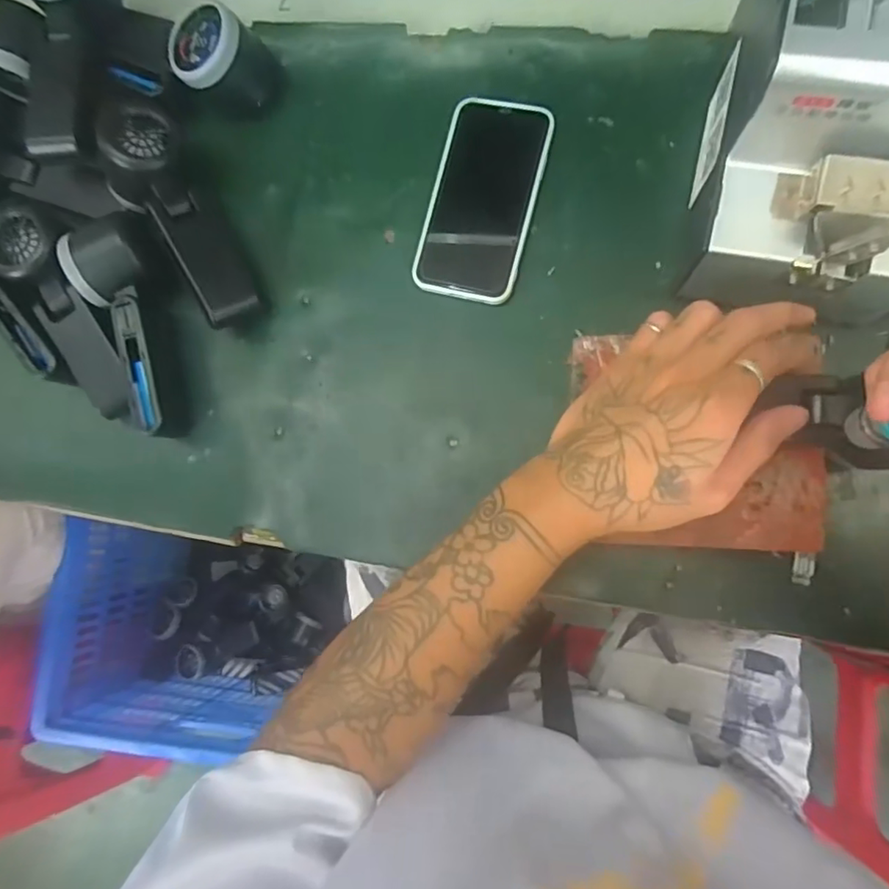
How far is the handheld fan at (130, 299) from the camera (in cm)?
41.8
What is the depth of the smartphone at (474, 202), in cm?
41.3
